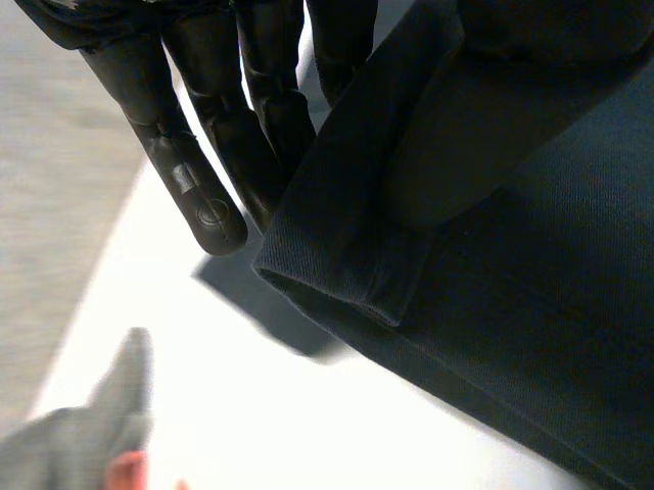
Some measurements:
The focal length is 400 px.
Less than 100cm between the lens and the spot at (35,181)? Reply YES or NO.
YES.
What is the Euclidean distance between the spot at (35,181) and the spot at (8,349)? In centimeters, please. Roughly is fine.
31
depth of the spot at (47,245)
In centimeters, please. Roughly is fine.
76
What's the distance between the spot at (60,148) and the spot at (30,182)? In centimeters, please. Roughly is fine.
8
Depth reading at the spot at (17,322)? In centimeters, please. Roughly is fine.
72
How far is the spot at (60,148) from me, looking through this camera? In centimeters, please. Roughly is fine.
76
Estimate the camera's range to the spot at (8,275). In centimeters, please. Roughly is fine.
72
